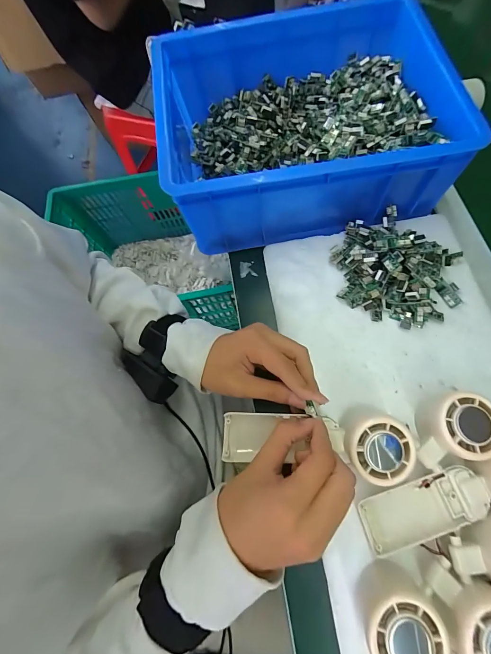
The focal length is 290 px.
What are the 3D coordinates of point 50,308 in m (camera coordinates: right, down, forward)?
(-0.145, -0.017, 0.242)

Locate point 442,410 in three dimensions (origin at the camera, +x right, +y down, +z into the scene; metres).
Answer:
(0.180, 0.073, 0.250)

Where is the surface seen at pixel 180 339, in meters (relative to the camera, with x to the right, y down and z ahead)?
(-0.063, 0.010, 0.314)

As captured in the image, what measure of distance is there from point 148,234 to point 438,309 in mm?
1069

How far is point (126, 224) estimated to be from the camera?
1084 mm

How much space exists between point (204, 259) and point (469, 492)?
3.226 ft

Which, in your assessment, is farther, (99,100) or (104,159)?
(104,159)

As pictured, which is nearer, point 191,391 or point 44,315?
point 44,315

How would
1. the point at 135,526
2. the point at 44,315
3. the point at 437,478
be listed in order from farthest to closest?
1. the point at 135,526
2. the point at 437,478
3. the point at 44,315

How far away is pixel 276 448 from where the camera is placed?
245mm

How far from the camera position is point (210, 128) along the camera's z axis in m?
0.41

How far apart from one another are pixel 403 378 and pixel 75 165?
1.78m

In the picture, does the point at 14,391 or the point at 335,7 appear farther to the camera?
the point at 335,7

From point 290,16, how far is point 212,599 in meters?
0.59

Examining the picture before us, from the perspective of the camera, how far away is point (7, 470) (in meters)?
0.18

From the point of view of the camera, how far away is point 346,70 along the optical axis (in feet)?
1.21

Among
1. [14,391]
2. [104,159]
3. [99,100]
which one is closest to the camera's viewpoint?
[14,391]

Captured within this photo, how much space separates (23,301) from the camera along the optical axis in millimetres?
218

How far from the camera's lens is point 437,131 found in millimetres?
290

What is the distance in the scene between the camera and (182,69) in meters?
0.39

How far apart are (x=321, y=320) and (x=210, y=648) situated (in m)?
0.47

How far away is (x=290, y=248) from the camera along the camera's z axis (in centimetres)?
38.0

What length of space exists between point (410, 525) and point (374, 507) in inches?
1.31
